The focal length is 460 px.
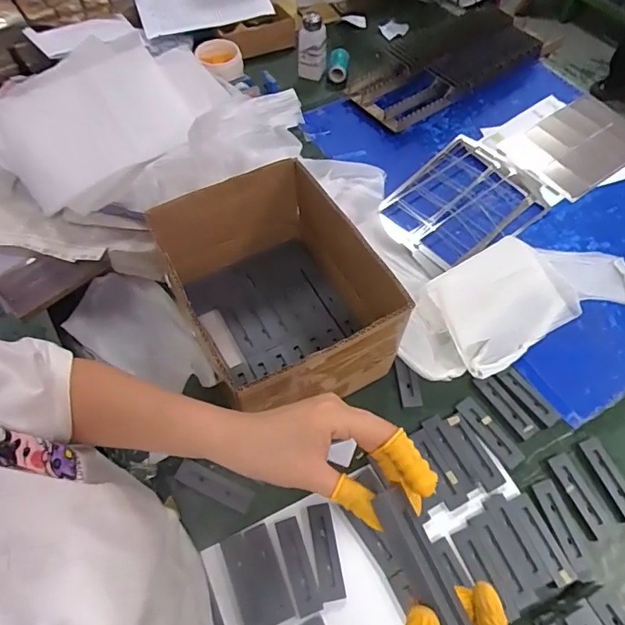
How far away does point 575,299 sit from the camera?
0.756m

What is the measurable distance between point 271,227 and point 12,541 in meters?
0.586

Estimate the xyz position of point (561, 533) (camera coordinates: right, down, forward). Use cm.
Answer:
(32.2, 28.6, 58.8)

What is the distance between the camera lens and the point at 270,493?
0.607 metres

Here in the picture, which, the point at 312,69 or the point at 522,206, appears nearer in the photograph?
the point at 522,206

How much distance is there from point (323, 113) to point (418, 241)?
1.264 feet

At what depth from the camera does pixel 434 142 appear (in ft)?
3.190

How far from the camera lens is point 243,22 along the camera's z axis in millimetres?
1040

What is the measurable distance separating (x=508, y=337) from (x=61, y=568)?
0.643m

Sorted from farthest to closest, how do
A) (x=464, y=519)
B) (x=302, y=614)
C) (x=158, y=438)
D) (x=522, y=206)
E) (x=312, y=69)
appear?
(x=312, y=69) > (x=522, y=206) > (x=464, y=519) > (x=302, y=614) > (x=158, y=438)

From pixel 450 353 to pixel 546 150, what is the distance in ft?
1.747

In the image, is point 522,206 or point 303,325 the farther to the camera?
point 522,206

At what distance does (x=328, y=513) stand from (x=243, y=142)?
1.817ft

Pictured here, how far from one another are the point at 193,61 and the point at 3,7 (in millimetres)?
511

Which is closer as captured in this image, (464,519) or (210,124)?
(464,519)

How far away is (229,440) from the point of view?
1.071 feet

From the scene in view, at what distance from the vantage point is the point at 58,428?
37.8cm

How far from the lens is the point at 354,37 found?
115.5cm

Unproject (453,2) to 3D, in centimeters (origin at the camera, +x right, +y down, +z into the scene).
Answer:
(37.2, -82.0, 121.8)

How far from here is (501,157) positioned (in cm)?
91.9

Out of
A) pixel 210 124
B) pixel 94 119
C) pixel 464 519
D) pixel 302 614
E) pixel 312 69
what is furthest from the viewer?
pixel 312 69

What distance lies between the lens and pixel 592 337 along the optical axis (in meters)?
0.728

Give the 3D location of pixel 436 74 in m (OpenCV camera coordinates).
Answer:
(0.266, -0.510, 0.986)
